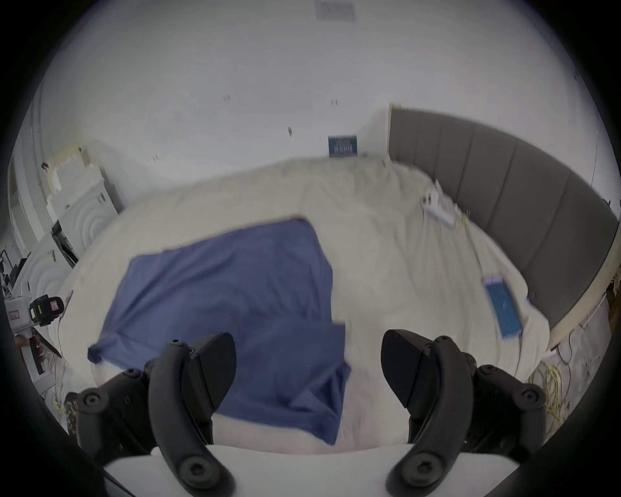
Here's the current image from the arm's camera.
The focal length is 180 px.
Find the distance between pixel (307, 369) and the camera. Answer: Approximately 0.236m
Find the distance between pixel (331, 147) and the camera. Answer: Approximately 1.007m
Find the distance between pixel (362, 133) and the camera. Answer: Approximately 0.953m
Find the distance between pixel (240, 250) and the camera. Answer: Approximately 0.431m
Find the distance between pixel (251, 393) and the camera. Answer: Approximately 0.208m
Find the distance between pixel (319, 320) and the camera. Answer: Approximately 0.295m
